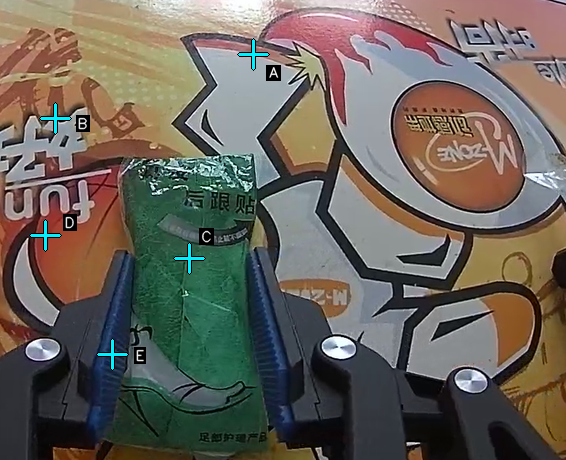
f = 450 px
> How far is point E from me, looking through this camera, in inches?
~3.4 inches
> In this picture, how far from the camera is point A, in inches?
~6.6 inches
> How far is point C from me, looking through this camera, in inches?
~4.7 inches
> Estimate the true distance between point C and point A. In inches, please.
~3.6 inches
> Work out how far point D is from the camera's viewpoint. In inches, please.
~5.0 inches
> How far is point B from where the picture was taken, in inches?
~5.6 inches
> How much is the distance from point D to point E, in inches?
~2.4 inches
